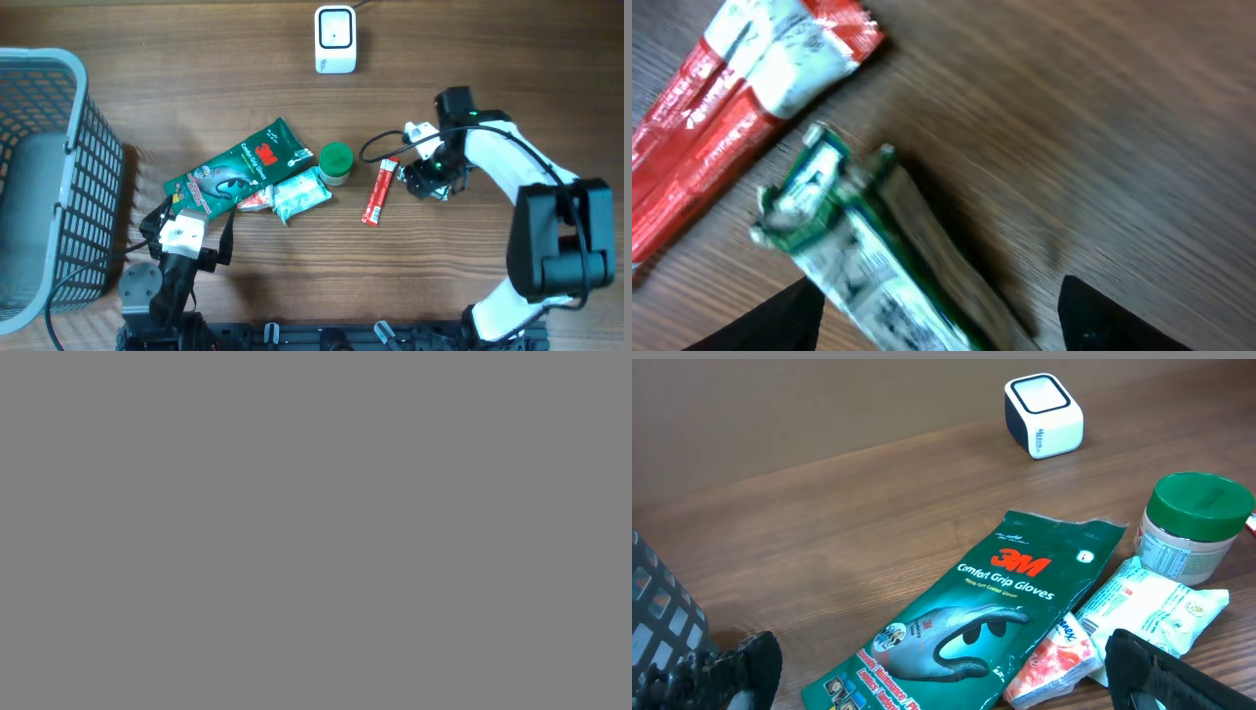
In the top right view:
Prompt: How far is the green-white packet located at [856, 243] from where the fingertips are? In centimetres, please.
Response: 3.8 centimetres.

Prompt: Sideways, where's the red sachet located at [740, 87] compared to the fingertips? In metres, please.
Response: 0.050 metres left.

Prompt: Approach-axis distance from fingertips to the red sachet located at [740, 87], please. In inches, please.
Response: 0.3 inches.

